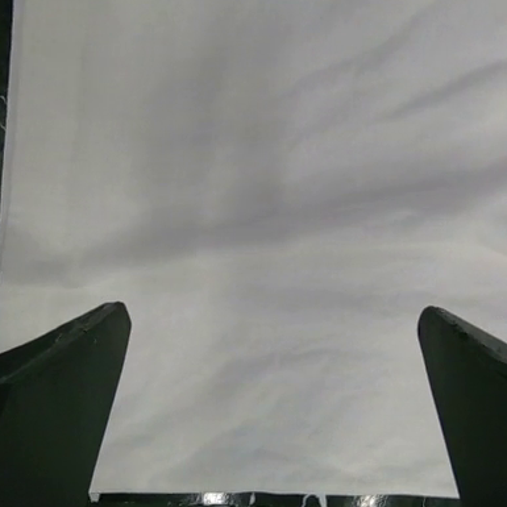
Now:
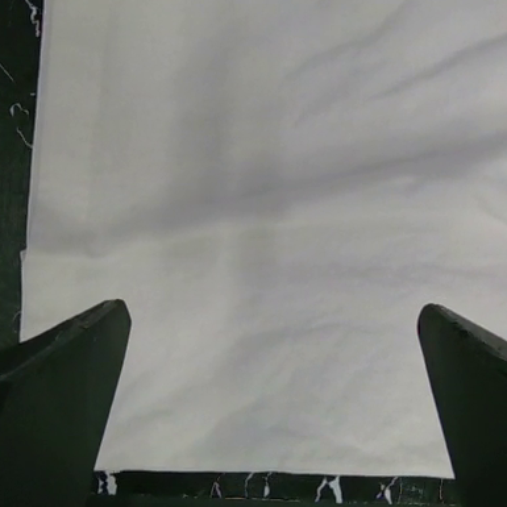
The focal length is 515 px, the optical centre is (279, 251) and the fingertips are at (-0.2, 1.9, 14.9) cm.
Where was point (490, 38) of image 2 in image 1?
[501, 61]
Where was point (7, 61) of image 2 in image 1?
out of view
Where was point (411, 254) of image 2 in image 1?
[406, 283]
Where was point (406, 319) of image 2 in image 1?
[396, 345]
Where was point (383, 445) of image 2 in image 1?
[367, 467]
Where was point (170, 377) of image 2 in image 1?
[153, 401]
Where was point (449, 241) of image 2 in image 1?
[446, 271]
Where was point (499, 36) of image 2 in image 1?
out of view
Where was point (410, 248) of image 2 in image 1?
[405, 276]
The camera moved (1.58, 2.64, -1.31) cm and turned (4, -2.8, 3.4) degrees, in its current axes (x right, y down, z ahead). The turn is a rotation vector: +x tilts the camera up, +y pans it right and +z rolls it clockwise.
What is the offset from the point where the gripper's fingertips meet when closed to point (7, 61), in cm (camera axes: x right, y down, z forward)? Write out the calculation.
In image 1: out of view, so can't triangulate
Depth ≈ 24.0 cm
Right of the camera ≈ -12.9 cm
Down from the camera ≈ -9.0 cm
Offset = (right, down, depth) - fingertips = (-12.9, -9.0, 24.0) - (-0.2, 1.9, 14.9) = (-12.7, -10.9, 9.1) cm
Between the fingers? no
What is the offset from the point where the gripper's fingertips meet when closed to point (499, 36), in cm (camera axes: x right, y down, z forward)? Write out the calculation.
In image 1: out of view, so can't triangulate
Depth ≈ 27.3 cm
Right of the camera ≈ 11.8 cm
Down from the camera ≈ -11.5 cm
Offset = (right, down, depth) - fingertips = (11.8, -11.5, 27.3) - (-0.2, 1.9, 14.9) = (12.0, -13.4, 12.4) cm
Between the fingers? no
